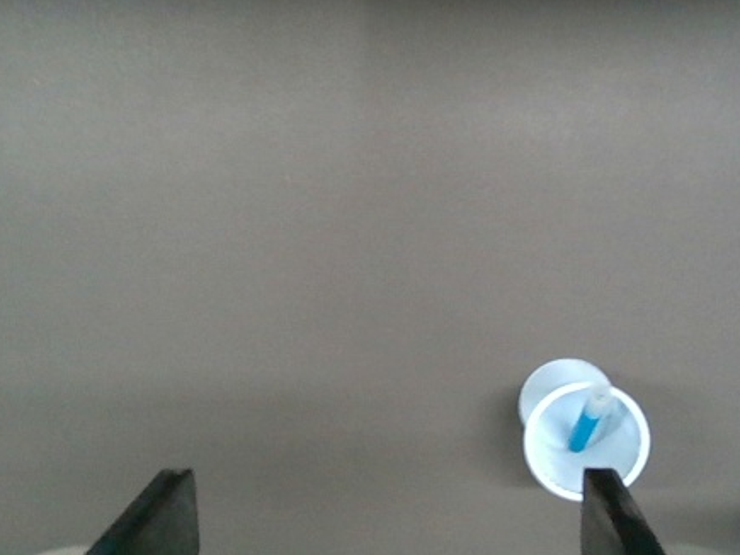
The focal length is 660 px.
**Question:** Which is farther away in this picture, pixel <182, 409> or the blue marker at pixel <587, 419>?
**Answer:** Pixel <182, 409>

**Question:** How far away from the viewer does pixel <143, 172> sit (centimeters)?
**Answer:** About 59.3 cm

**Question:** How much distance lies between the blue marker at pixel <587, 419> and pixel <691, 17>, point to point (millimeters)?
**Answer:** About 341 mm

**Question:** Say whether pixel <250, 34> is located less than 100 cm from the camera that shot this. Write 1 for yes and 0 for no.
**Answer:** 1

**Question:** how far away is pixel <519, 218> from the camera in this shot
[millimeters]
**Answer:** About 556 mm

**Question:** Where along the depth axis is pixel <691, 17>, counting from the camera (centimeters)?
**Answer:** About 51.9 cm

